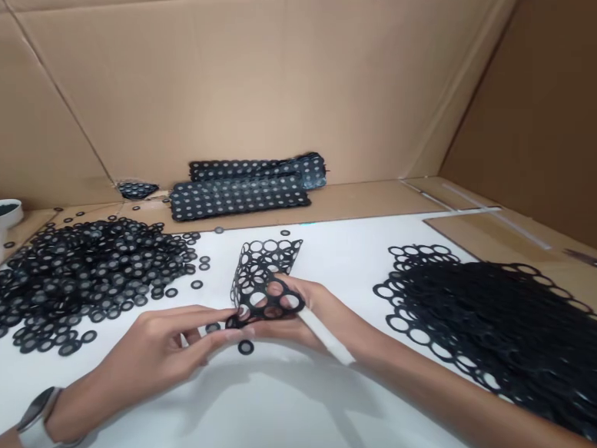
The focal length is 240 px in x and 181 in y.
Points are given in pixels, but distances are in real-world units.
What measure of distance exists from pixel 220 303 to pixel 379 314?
8.33 inches

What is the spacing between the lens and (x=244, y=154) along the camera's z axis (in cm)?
53.7

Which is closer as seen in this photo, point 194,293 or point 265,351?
point 265,351

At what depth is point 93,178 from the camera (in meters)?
0.46

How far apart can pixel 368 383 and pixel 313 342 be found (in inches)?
3.93

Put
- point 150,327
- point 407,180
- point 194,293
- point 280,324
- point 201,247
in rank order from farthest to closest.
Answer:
1. point 407,180
2. point 201,247
3. point 194,293
4. point 280,324
5. point 150,327

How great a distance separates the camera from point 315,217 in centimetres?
54.4

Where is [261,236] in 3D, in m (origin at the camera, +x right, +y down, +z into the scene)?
(-0.072, 0.033, 0.479)

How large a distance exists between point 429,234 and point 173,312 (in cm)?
47.4

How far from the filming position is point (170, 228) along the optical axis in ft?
1.51

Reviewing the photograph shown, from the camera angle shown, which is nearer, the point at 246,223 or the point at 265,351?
the point at 265,351

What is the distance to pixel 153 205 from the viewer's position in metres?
0.53

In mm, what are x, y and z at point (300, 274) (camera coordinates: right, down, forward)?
(1, 107, 414)

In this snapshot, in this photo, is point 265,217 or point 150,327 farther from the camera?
point 265,217

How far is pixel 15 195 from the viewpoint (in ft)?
1.40

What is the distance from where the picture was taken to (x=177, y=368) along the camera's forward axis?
0.21 metres

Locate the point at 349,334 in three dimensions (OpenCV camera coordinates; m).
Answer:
(0.044, 0.136, 0.256)

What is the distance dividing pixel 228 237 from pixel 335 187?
335mm

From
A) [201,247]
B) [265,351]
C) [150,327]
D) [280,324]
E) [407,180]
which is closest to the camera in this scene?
[150,327]

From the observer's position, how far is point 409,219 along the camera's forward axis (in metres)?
0.58

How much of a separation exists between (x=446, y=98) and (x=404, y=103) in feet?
0.25

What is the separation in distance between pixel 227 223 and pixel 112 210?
0.30 metres

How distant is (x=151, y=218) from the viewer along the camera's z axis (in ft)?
1.58
